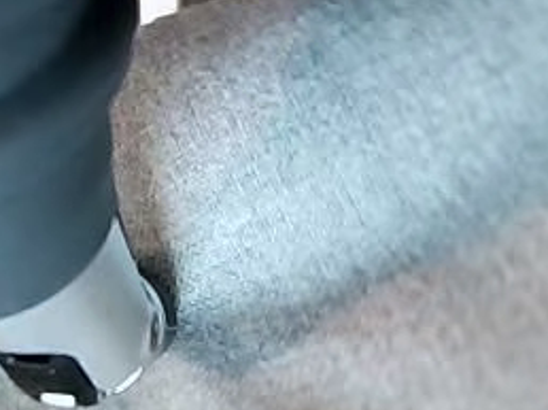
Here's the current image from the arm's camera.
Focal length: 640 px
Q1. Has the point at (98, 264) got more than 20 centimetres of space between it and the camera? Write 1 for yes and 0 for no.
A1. 0

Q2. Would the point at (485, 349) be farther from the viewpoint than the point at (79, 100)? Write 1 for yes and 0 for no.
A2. 1

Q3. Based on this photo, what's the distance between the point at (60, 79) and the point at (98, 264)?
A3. approximately 3.0 centimetres

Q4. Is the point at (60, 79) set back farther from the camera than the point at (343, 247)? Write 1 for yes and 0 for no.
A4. 0

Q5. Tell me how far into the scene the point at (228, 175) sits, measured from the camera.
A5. approximately 9.9 centimetres

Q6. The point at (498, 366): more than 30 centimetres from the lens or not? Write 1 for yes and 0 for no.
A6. 0

